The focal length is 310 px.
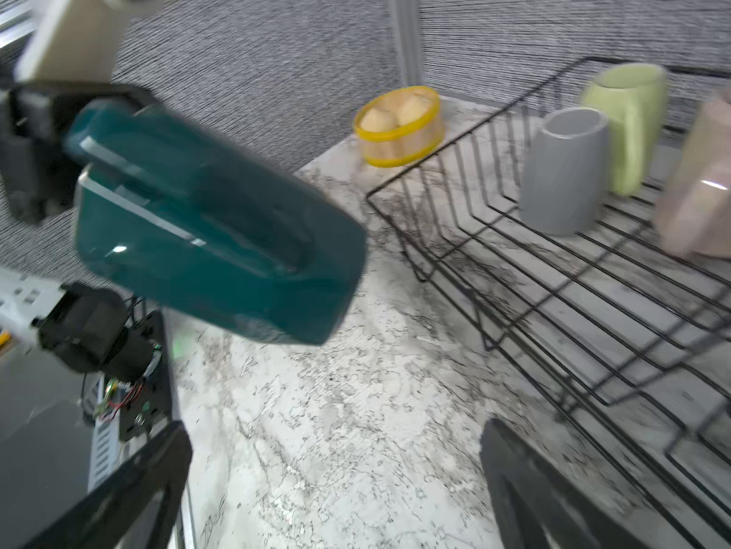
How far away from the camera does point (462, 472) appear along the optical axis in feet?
0.922

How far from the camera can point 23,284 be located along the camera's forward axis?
32.9 cm

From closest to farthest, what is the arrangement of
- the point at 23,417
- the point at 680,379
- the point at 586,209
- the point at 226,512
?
the point at 680,379 < the point at 226,512 < the point at 586,209 < the point at 23,417

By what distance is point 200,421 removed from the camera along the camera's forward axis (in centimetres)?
37.8

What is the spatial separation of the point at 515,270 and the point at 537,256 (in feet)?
0.098

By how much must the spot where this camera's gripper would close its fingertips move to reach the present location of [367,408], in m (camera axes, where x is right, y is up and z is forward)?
(0.009, -0.086, 0.239)

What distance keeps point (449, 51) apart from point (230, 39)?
457 mm

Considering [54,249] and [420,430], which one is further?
[54,249]

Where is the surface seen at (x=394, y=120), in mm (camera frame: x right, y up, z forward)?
(54, 282, 602)

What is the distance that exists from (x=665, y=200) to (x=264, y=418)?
1.527 ft

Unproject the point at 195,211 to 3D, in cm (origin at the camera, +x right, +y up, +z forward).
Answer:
(-5.9, 2.0, 9.9)

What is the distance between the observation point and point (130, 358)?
0.406 metres

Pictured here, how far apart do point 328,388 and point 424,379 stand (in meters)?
0.111

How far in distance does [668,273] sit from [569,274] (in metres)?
0.080

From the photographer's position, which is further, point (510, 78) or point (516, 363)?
point (510, 78)

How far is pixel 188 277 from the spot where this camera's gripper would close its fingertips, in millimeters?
75

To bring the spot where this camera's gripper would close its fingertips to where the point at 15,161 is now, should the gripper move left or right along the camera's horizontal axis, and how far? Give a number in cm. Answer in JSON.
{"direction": "left", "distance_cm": 16.7}

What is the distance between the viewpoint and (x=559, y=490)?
72 mm

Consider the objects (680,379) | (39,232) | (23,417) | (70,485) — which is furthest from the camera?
(39,232)

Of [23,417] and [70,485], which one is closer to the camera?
[70,485]

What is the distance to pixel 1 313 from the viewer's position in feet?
1.024

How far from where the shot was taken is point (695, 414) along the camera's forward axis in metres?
0.267

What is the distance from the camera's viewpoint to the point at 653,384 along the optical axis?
0.286m

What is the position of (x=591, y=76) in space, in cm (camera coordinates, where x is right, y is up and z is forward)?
(33.6, 27.7, 49.0)

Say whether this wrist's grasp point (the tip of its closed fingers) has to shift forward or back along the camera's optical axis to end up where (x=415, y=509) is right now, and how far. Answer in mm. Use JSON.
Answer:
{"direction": "forward", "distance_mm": 176}

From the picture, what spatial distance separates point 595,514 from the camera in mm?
66

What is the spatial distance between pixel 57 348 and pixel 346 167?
547mm
